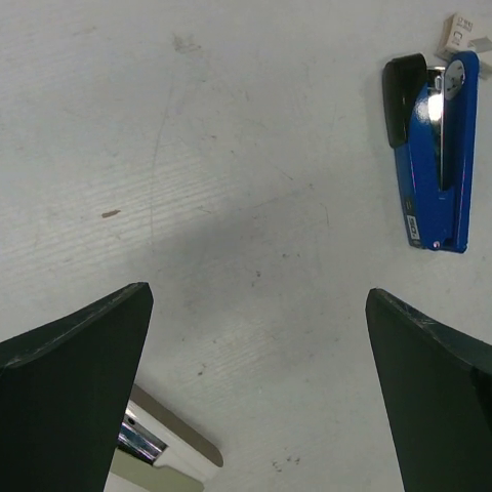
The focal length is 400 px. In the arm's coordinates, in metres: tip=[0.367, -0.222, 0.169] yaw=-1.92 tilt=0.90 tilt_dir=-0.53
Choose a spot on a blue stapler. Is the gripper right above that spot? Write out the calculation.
Blue stapler: at (431, 101)
Where the gripper would land: (219, 271)
Gap right in the picture ≈ 0.152 m
Gap up in the picture ≈ 0.128 m
Picture right, in the arm's axes = (cos(yaw), sin(yaw)) = (cos(-1.92), sin(-1.92)) = (-0.342, -0.940)
Picture up, in the arm's axes = (-sin(yaw), cos(yaw)) = (0.940, -0.342)
Move = gap right × picture right + gap up × picture up = 0.152 × (-0.342, -0.940) + 0.128 × (0.940, -0.342) = (0.068, -0.187) m
New position = tip + move = (0.367, -0.222) + (0.068, -0.187) = (0.435, -0.409) m
Distance to move = √(0.068² + (-0.187)²) = 0.199 m
Lined up (within 0.02 m)? 0.199 ≥ 0.02, so no
